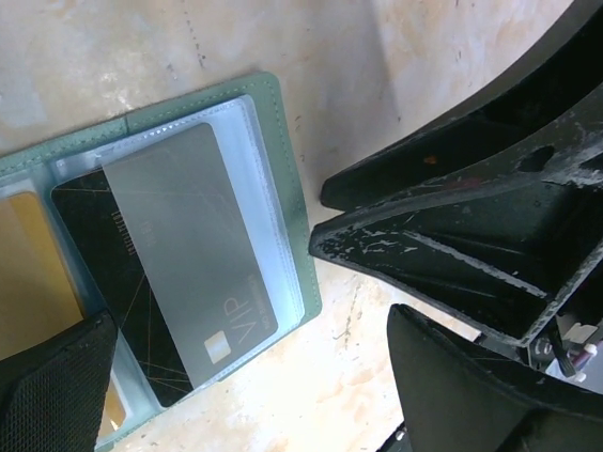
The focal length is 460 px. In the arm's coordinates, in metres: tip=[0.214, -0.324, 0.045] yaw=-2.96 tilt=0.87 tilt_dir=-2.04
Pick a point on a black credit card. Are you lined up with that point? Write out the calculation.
Black credit card: pixel (175, 239)
Going straight down, the gripper lands at: (211, 295)
Error right in the image ≈ -0.014 m
Error up in the image ≈ 0.023 m
Image right, in the arm's axes = (cos(yaw), sin(yaw)) = (cos(-2.96), sin(-2.96)) = (-0.984, -0.181)
Image up, in the arm's axes = (-sin(yaw), cos(yaw)) = (0.181, -0.984)
Move = error right · image right + error up · image up = -0.014 · (-0.984, -0.181) + 0.023 · (0.181, -0.984) = (0.018, -0.020) m
Target = tip + move = (0.214, -0.324) + (0.018, -0.020) = (0.232, -0.344) m
Length of the move = √(0.018² + (-0.020)²) = 0.027 m
Lined up (within 0.02 m)? 0.027 ≥ 0.02, so no
